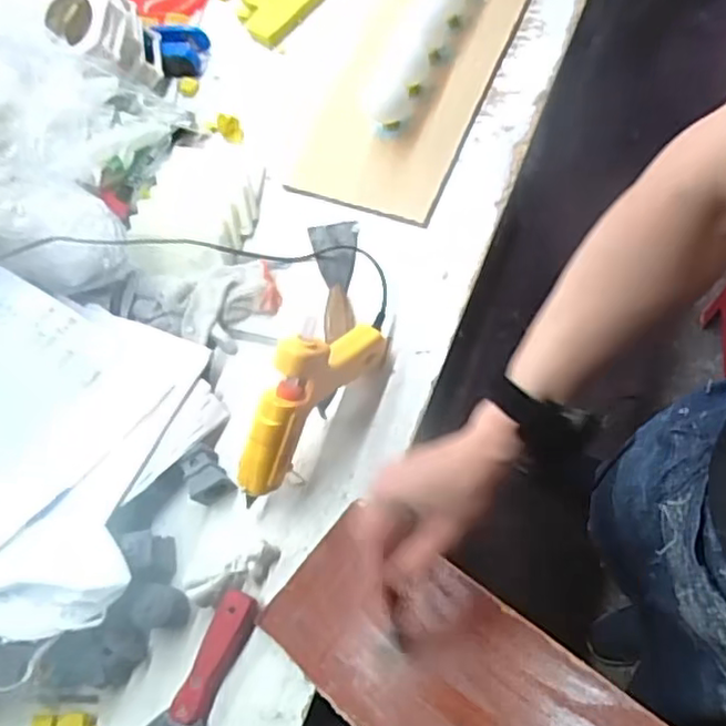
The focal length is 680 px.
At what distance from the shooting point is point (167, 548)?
0.702 meters

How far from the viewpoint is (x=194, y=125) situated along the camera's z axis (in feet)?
2.967

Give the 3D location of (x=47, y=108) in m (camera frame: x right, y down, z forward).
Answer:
(-0.303, -0.251, 0.827)

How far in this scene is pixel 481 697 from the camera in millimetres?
491

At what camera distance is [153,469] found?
711 mm

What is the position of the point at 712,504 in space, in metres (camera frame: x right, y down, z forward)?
(0.246, 0.100, 0.428)

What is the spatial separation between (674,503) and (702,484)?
0.085 metres

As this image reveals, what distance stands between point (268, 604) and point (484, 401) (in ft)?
1.035

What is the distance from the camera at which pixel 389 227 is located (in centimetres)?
81.6

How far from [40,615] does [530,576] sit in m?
0.959

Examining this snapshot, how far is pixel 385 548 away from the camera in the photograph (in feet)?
1.621

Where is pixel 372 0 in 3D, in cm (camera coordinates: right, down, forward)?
(3.2, -48.9, 101.9)

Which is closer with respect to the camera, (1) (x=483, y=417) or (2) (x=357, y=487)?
(1) (x=483, y=417)

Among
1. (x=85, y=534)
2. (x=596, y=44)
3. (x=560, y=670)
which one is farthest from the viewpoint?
(x=596, y=44)

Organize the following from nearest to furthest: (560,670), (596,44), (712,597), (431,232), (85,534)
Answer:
1. (712,597)
2. (560,670)
3. (85,534)
4. (431,232)
5. (596,44)

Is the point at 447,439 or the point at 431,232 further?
the point at 431,232

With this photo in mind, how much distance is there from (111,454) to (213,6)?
0.641 m

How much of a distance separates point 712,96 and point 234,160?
1679 millimetres

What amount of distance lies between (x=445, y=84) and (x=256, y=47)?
0.258 m

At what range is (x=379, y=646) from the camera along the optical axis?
0.556 metres

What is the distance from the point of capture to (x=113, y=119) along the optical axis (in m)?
0.863

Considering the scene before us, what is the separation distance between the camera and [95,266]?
81.7 cm
